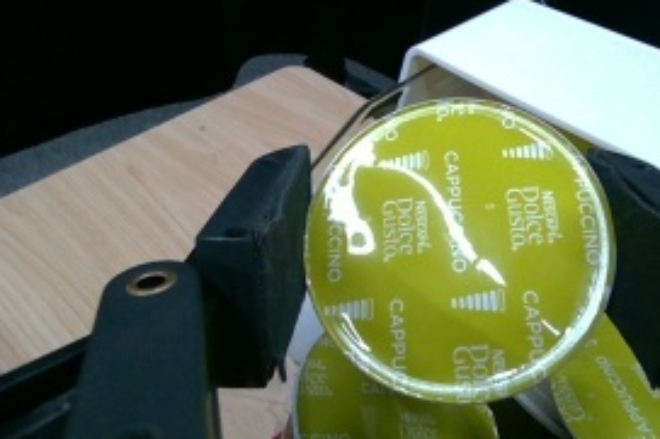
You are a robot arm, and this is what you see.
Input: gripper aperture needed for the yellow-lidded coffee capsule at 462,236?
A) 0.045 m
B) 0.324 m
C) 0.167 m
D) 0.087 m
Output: A)
